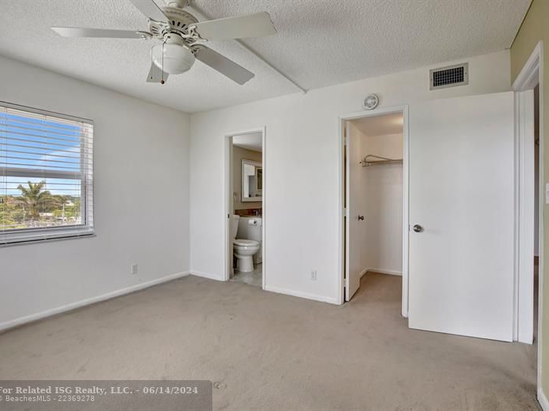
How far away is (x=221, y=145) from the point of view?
4.07 meters

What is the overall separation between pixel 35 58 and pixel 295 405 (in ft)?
11.3

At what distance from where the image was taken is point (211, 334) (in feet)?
8.14

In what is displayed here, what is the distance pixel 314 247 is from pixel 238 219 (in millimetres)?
1981

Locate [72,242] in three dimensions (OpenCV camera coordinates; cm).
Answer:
(-213, 39, 298)

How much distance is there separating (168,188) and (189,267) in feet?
4.11

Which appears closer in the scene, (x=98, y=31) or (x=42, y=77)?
(x=98, y=31)

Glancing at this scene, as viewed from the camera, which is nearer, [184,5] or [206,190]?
[184,5]

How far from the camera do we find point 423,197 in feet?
8.65

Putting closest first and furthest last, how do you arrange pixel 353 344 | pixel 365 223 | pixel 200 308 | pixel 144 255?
pixel 353 344, pixel 200 308, pixel 144 255, pixel 365 223

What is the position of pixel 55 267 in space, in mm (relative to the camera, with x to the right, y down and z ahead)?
(-2212, 622, 2846)

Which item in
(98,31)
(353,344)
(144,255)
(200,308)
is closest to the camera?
(98,31)

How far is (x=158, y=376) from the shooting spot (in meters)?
1.88

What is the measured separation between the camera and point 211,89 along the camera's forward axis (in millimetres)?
3335

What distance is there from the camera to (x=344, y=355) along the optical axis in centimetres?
219

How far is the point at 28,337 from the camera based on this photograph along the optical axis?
2356 millimetres

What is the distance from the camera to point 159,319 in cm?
276

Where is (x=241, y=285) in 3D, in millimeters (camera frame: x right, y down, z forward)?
(-447, 1068, 3863)

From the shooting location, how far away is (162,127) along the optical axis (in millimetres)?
3976

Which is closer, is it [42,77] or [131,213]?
[42,77]

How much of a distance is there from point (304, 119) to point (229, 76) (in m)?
1.45

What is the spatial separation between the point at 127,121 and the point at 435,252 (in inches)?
144

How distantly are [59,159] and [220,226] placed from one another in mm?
2034
